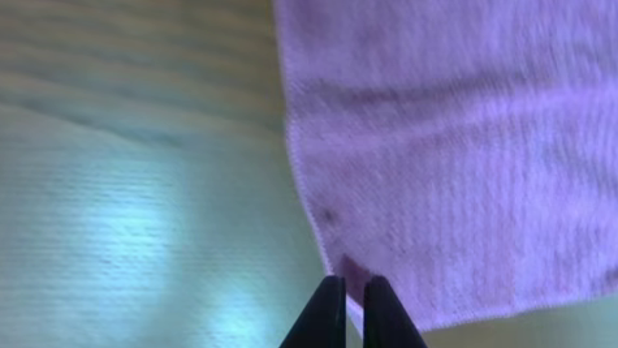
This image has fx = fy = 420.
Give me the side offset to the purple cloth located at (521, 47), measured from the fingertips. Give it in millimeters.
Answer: Estimate: 94 mm to the right.
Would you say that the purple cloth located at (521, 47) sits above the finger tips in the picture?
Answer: Yes.
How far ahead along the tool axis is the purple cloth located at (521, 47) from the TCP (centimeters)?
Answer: Approx. 16.2 cm.
